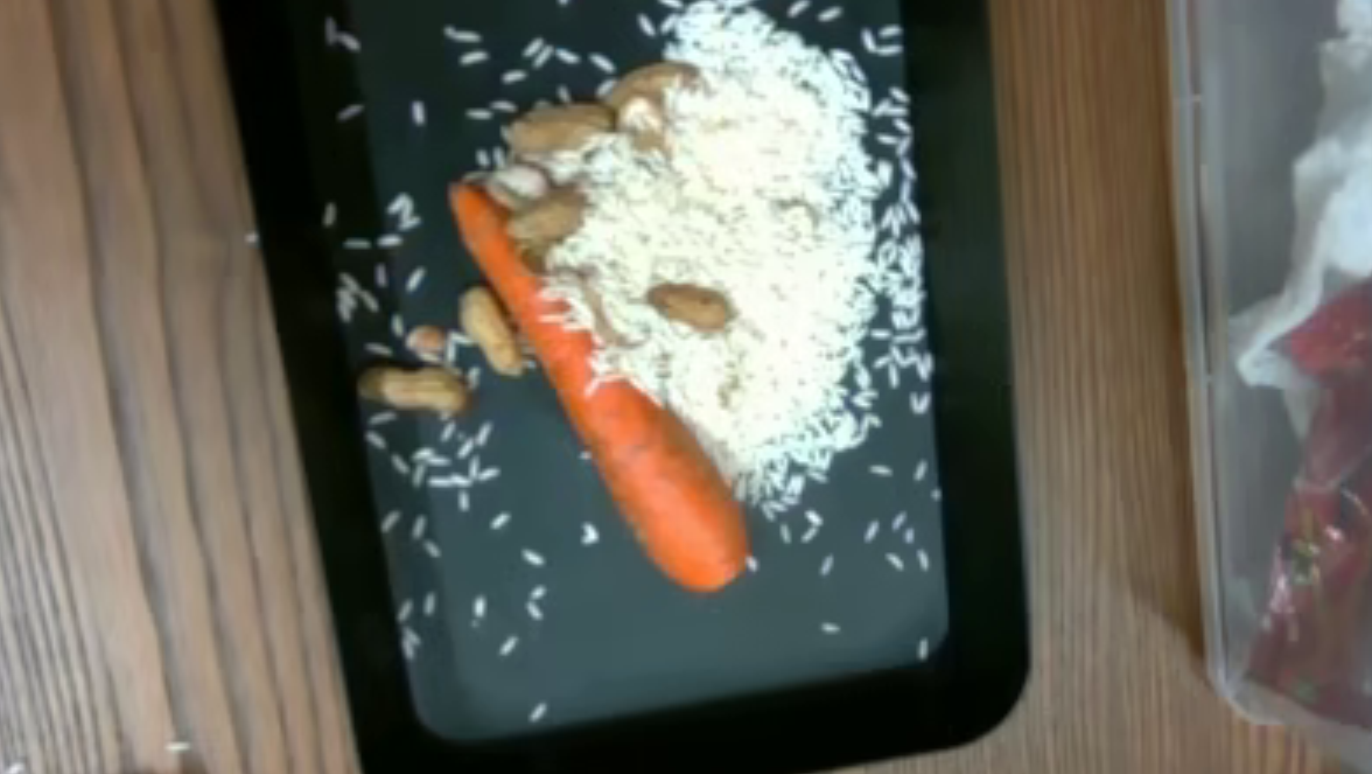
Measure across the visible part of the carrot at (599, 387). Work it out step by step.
Real size ≈ 12.9 cm
Edge pixels: (464, 184), (730, 583)
Size in the image = sqrt((730 - 464)^2 + (583 - 184)^2) = 480 px
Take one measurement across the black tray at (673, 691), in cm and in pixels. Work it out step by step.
Real size ≈ 20.4 cm
Edge pixels: (280, 335), (999, 284)
Size in the image = sqrt((999 - 280)^2 + (335 - 284)^2) = 721 px
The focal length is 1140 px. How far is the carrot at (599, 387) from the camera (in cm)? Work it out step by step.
Depth = focal length * real size / size in the image = 1140 * 12.9 / 480 = 30.6 cm
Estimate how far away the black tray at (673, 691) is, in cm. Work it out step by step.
Depth = focal length * real size / size in the image = 1140 * 20.4 / 721 = 32.3 cm
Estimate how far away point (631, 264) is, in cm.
30.0
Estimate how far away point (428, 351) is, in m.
0.312
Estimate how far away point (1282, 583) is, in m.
0.343
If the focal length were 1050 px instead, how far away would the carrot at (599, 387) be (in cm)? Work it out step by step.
Depth = focal length * real size / size in the image = 1050 * 12.9 / 480 = 28.2 cm
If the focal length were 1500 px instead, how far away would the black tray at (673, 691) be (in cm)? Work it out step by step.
Depth = focal length * real size / size in the image = 1500 * 20.4 / 721 = 42.4 cm
